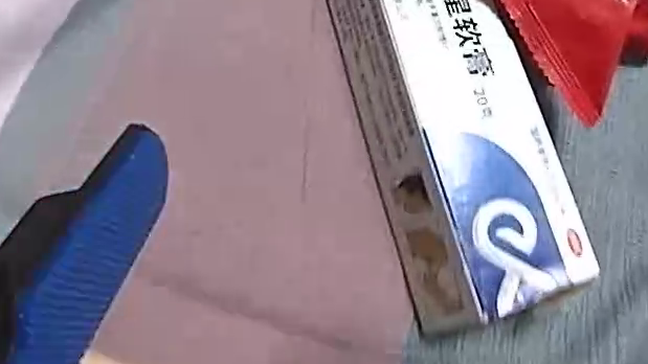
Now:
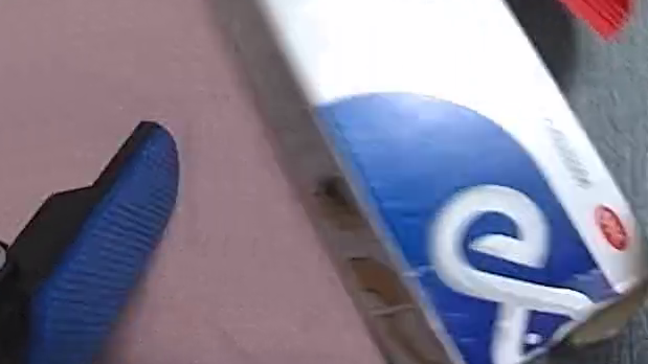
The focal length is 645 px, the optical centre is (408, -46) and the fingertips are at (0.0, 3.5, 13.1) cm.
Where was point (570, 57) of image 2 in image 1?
[563, 136]
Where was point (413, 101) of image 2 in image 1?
[476, 140]
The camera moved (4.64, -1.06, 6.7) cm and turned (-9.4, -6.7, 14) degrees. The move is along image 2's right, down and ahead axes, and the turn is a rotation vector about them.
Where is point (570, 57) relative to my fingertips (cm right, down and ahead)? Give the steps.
Match in image 1: (563, 136)
Lens distortion: too large to triangulate
Estimated depth: about 14.1 cm
Right of the camera = (x - centre x) * depth / focal length = (570 - 408) * 14.1 / 645 = 3.5 cm
Down from the camera = (y - centre y) * depth / focal length = (57 - (-46)) * 14.1 / 645 = 2.3 cm
From the fingertips = (right, down, depth) - fingertips = (3.5, 2.3, 14.1) - (0.0, 3.5, 13.1) = (3.5, -1.2, 1.0) cm
Is that point where the fingertips would close? maybe
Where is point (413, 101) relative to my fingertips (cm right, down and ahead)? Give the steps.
Match in image 1: (476, 140)
Lens distortion: small
With the camera's turn undone = (476, 140) rotated by (9.4, 6.7, -14) degrees = (580, 3)
Parallax in x = 580 - 413 = 167 px
Pixels from centre = 580 - 408 = 172 px
Depth = (focal length * move right - pixels from centre * move ahead) / parallax = (645 * 4.64 - 172 * 6.7) / 167 = (2992.8 - 1152.4) / 167 = 1840.4 / 167 = 11.0 cm
Right of the camera = (x - centre x) * depth / focal length = (413 - 408) * 11.0 / 645 = 0.1 cm
Down from the camera = (y - centre y) * depth / focal length = (101 - (-46)) * 11.0 / 645 = 2.5 cm
From the fingertips = (right, down, depth) - fingertips = (0.1, 2.5, 11.0) - (0.0, 3.5, 13.1) = (0.1, -1.0, -2.1) cm
Is that point where the fingertips would close? maybe
